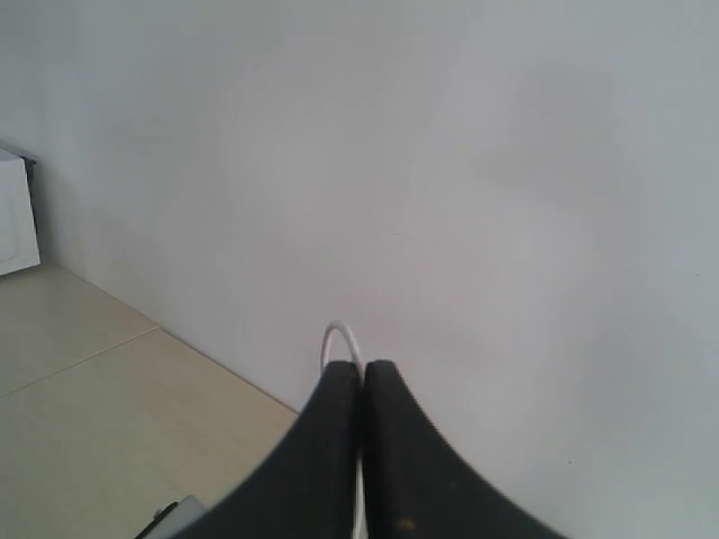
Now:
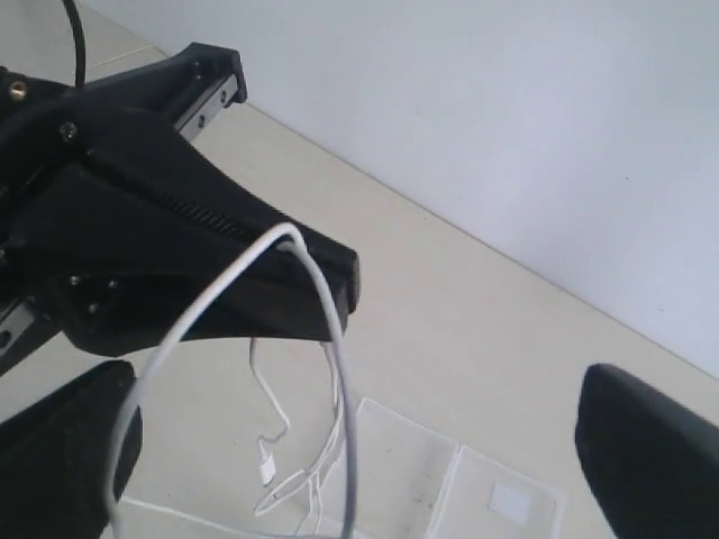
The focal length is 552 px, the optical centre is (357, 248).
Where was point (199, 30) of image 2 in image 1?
[201, 319]
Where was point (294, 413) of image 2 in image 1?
out of view
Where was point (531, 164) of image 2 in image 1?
[488, 446]
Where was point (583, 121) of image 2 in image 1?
[522, 413]
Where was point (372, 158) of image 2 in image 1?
hidden
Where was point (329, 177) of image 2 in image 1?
hidden
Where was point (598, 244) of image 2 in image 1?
[558, 521]
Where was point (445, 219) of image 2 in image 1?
hidden
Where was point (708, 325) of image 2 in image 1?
out of view
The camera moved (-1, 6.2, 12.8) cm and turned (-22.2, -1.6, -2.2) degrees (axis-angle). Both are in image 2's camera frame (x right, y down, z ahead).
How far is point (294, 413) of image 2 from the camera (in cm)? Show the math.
In image 1: out of view, so can't triangulate
Depth by eye ~ 51.2 cm
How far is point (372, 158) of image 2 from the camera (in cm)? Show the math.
In image 1: hidden, so can't triangulate
Depth by eye ~ 75.2 cm
